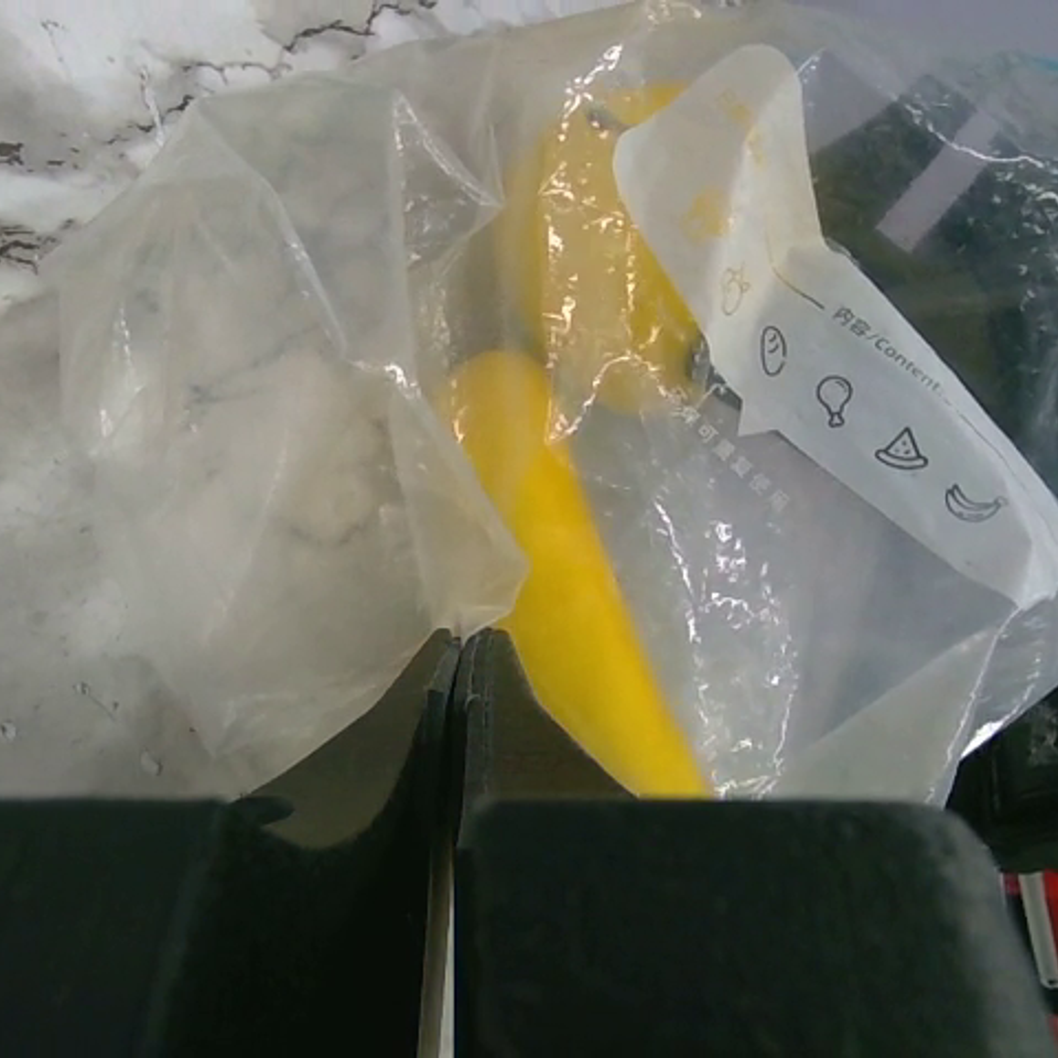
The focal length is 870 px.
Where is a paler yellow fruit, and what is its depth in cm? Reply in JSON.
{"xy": [613, 329], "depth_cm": 20.3}
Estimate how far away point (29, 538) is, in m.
0.128
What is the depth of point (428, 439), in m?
0.189
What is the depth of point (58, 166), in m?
0.141
